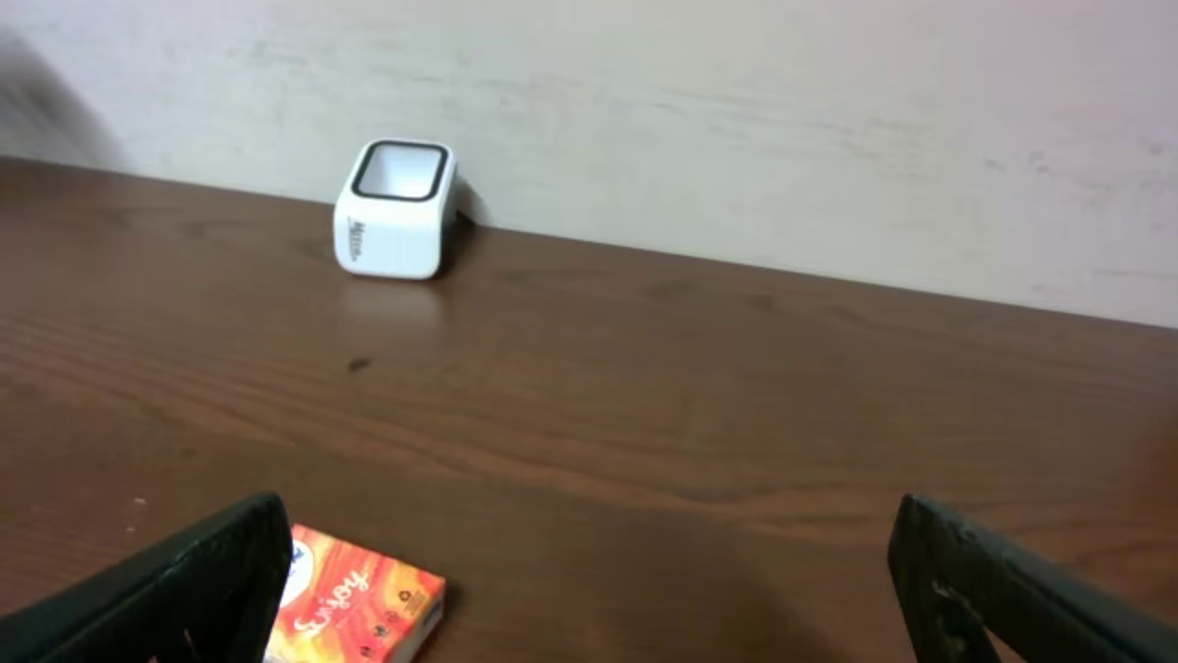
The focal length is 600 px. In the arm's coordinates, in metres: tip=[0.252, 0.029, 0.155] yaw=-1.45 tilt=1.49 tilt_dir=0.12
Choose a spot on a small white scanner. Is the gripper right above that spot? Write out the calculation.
Small white scanner: at (394, 205)
Spot straight below the gripper: below the image
Error right in the image ≈ -0.153 m
Error up in the image ≈ 0.402 m
Image right, in the arm's axes = (cos(yaw), sin(yaw)) = (cos(-1.45), sin(-1.45)) = (0.121, -0.993)
Image up, in the arm's axes = (-sin(yaw), cos(yaw)) = (0.993, 0.121)
Move = error right · image right + error up · image up = -0.153 · (0.121, -0.993) + 0.402 · (0.993, 0.121) = (0.381, 0.201) m
Target = tip + move = (0.252, 0.029) + (0.381, 0.201) = (0.633, 0.230) m
Distance to move = √(0.381² + 0.201²) = 0.431 m
Lined up (within 0.02 m)? 0.431 ≥ 0.02, so no
